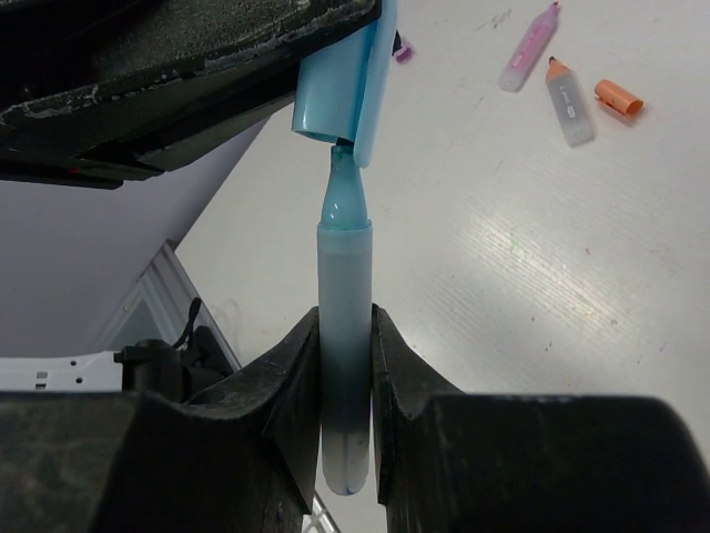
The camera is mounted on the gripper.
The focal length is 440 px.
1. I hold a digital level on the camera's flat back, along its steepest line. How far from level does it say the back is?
37°
